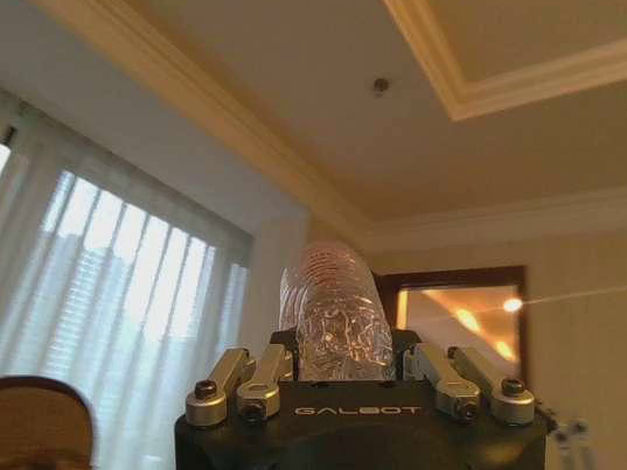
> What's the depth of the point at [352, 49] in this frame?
1.75 meters
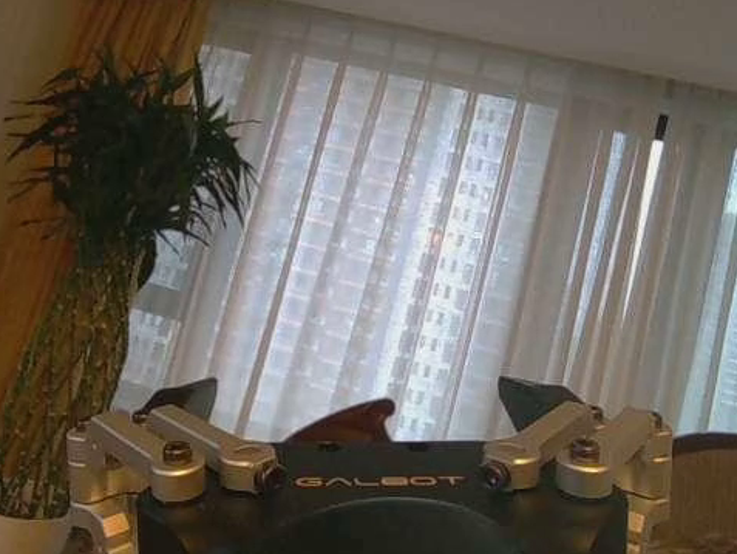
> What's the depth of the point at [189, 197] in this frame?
1.92 meters
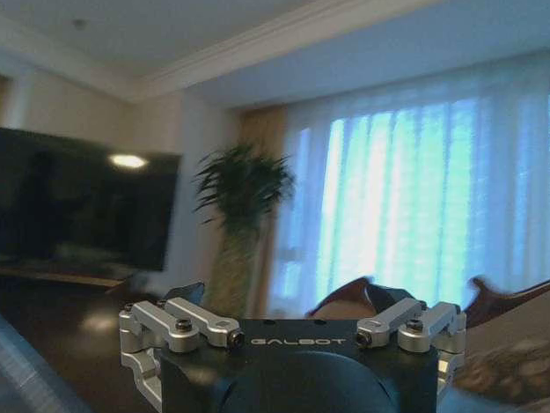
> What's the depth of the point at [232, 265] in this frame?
2.36 meters
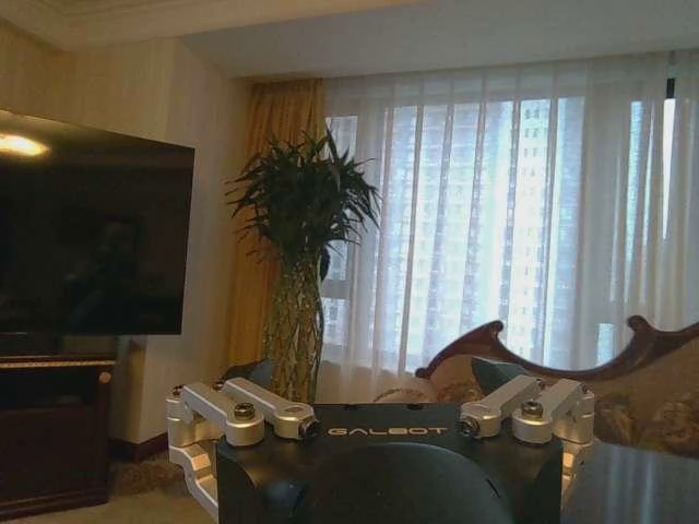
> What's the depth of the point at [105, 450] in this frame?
1.86 meters
